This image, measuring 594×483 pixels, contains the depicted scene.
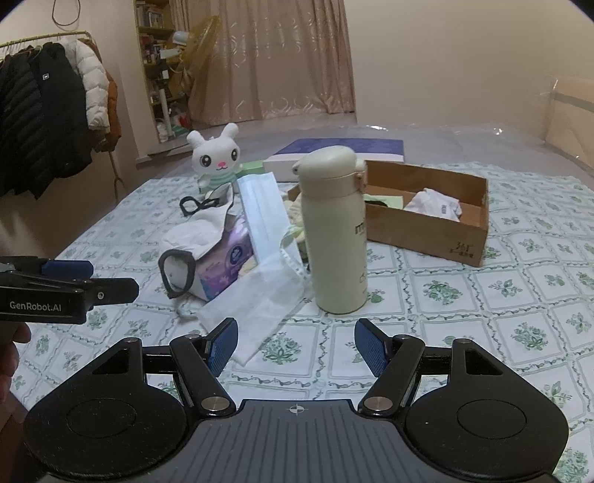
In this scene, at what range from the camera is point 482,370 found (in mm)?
68

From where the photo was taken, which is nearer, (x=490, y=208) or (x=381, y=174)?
(x=490, y=208)

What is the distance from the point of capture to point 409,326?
0.934ft

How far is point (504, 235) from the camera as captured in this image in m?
0.38

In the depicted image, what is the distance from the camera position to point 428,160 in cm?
73.9

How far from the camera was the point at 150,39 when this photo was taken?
4.916ft

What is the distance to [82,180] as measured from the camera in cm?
120.5

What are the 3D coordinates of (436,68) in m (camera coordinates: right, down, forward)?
(0.712, -0.960, 1.043)

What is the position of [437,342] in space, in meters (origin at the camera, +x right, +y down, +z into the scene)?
(0.150, 0.091, 0.258)

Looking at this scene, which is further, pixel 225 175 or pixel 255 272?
pixel 225 175

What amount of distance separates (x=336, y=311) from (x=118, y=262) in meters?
0.44

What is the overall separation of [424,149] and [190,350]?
977 millimetres

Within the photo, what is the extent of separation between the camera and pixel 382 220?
1.312 ft

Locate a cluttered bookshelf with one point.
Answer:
(156,48)

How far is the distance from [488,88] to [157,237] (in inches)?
65.02

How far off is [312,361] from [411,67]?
144.8cm

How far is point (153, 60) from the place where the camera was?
1.56 metres

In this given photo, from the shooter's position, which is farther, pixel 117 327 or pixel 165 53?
pixel 165 53
